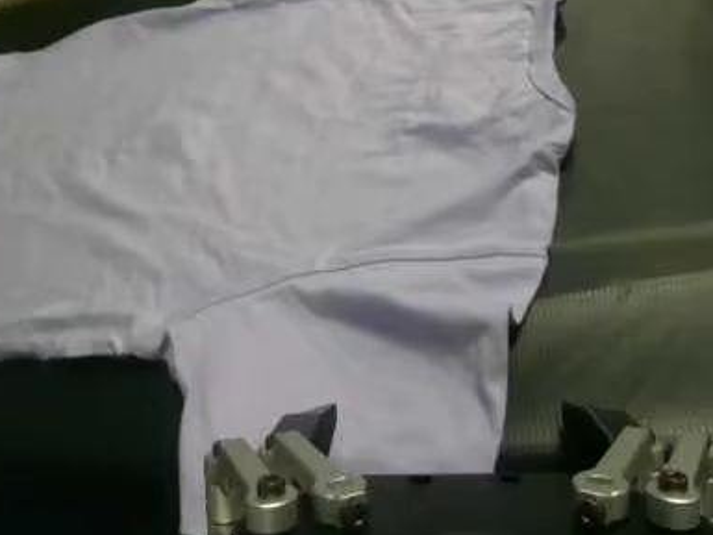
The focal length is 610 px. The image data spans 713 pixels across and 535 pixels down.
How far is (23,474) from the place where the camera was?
0.305 meters

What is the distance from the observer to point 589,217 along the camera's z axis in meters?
0.306

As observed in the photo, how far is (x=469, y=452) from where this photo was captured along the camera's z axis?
242mm

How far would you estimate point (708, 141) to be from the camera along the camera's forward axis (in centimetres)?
31.7

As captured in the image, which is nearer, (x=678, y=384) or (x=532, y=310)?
(x=678, y=384)

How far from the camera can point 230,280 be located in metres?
0.338

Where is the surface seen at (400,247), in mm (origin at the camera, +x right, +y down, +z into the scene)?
(24, -11, 320)

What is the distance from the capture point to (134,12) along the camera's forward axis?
0.657 meters

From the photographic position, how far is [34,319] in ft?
1.187

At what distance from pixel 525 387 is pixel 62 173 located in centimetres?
36.6

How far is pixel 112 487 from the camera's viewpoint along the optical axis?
0.285 meters

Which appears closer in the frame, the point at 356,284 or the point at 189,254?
the point at 356,284

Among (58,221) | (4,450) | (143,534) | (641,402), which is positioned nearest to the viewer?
(641,402)

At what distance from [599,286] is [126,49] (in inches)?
19.02

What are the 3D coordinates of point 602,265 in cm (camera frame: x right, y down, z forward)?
(12.0, -0.1, 28.5)

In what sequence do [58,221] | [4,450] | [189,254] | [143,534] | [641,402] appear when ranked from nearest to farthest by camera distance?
[641,402]
[143,534]
[4,450]
[189,254]
[58,221]

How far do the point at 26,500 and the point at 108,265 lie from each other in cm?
13.6

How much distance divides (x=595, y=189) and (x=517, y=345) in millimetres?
107

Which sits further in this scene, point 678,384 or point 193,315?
point 193,315

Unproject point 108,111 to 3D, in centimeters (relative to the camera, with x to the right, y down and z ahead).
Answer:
(-19.5, -12.3, 50.5)

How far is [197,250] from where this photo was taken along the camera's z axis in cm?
36.2

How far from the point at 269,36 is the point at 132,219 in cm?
21.3

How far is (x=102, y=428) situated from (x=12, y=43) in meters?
0.544
